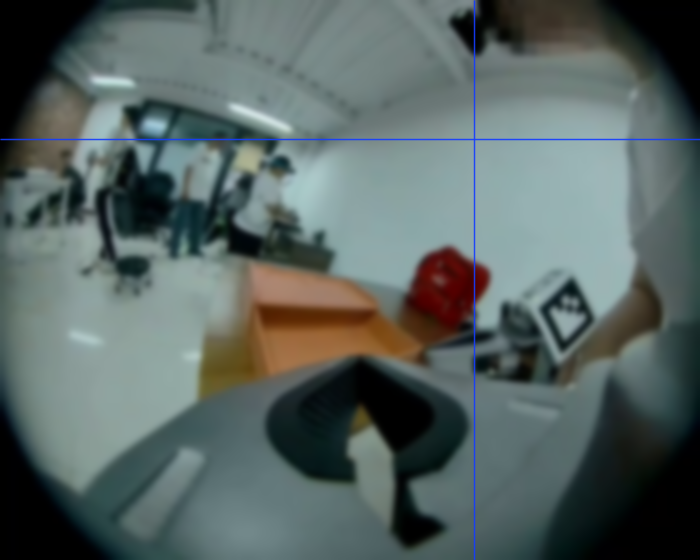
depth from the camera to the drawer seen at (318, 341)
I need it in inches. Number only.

9.9

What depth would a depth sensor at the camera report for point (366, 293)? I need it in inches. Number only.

14.2

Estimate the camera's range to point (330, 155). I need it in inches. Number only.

91.9

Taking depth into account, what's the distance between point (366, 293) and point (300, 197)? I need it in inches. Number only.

127.1

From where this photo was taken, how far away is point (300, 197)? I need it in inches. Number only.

116.0

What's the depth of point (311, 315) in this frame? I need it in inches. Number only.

9.7

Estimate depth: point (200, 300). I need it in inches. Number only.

46.3

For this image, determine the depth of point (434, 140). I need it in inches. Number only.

39.5

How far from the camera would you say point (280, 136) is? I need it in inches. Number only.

108.8

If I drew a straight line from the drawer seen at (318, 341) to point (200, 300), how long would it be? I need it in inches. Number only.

63.7

